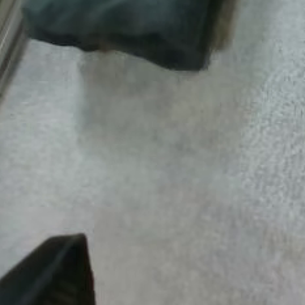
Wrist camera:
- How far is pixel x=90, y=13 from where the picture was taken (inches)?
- ~20.5 inches
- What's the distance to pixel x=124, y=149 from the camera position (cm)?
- ~53.5 centimetres
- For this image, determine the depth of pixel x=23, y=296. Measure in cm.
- ~9.7 centimetres
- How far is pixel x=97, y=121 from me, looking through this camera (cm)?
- ~56.0 centimetres
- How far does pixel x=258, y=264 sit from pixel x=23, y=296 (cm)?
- ~35.3 centimetres
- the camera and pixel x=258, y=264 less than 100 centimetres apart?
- yep
